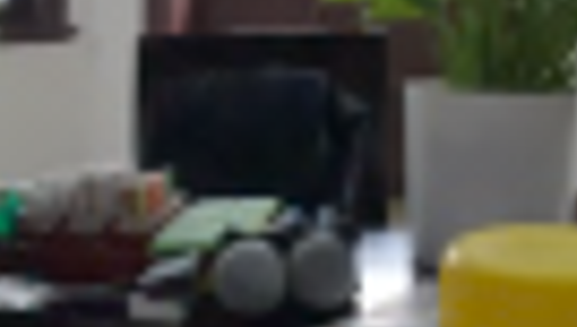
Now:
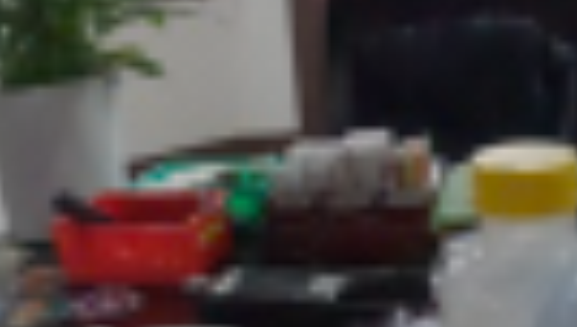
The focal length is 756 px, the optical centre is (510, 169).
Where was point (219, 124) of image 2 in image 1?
[69, 173]
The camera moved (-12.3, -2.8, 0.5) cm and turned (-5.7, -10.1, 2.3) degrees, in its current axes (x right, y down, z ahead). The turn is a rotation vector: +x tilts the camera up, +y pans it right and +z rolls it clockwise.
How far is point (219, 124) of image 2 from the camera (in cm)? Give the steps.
Same point in image 1: (69, 173)
Lens distortion: too large to triangulate
Depth ≈ 358.0 cm
